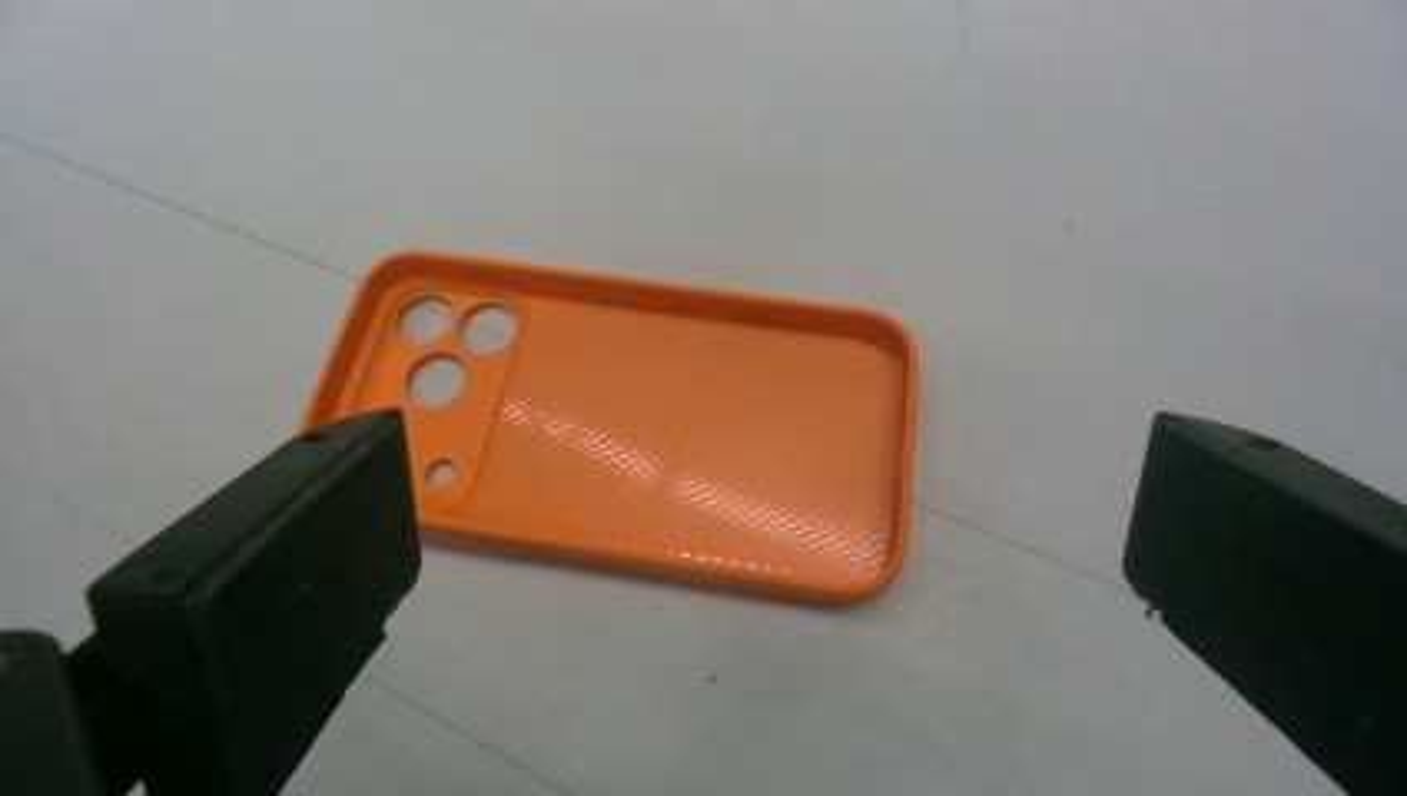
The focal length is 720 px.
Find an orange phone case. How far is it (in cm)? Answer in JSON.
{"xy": [671, 439], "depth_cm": 18.9}
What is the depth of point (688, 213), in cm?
21.9
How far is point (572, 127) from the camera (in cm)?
23.7
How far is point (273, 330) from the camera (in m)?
0.213
